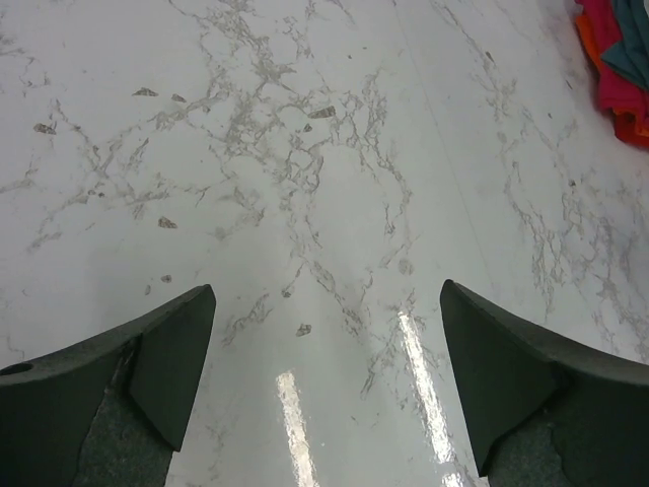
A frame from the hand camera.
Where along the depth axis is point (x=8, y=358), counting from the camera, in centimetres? 18.5 cm
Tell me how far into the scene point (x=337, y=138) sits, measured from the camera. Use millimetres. 307 mm
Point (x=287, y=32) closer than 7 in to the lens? no
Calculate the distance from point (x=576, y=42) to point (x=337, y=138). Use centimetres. 43.5 cm
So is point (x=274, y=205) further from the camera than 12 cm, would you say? yes
